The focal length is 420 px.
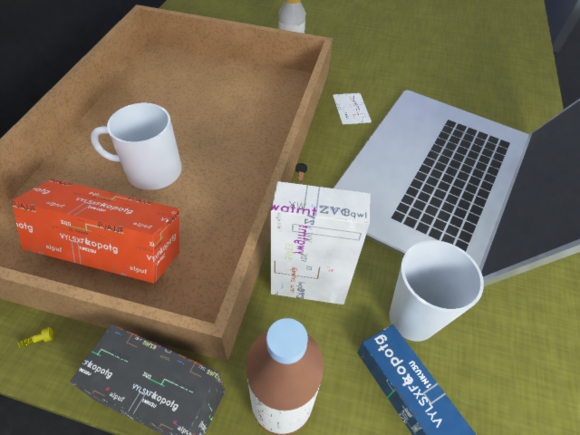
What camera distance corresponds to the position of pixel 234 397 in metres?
0.462

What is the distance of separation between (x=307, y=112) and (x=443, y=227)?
0.277 meters

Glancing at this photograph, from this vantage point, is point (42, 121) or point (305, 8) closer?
point (42, 121)

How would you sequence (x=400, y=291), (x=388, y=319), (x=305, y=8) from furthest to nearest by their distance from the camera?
(x=305, y=8) > (x=388, y=319) > (x=400, y=291)

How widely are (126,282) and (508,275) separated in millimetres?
476

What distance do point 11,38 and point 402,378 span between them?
0.943 m

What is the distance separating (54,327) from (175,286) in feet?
0.482

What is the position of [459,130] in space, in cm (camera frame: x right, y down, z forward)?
(29.8, -15.2, 72.9)

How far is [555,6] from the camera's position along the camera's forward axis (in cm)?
217.5

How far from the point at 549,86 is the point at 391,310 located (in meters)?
0.642

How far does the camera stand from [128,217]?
0.498 meters

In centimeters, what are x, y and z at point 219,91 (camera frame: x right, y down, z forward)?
(-13.3, -23.7, 78.6)

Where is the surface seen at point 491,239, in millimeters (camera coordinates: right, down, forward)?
(283, 31, 584)

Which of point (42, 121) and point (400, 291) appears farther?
point (42, 121)

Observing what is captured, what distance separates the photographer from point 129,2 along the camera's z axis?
1.158 metres

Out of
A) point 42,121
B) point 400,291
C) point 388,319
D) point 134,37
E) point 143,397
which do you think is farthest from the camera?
point 134,37

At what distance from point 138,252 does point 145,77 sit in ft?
1.490

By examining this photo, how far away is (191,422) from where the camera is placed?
38.0 cm

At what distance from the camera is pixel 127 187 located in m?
0.636

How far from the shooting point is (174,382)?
0.401m

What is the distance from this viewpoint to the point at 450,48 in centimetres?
91.3

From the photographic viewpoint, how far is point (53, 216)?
494 mm
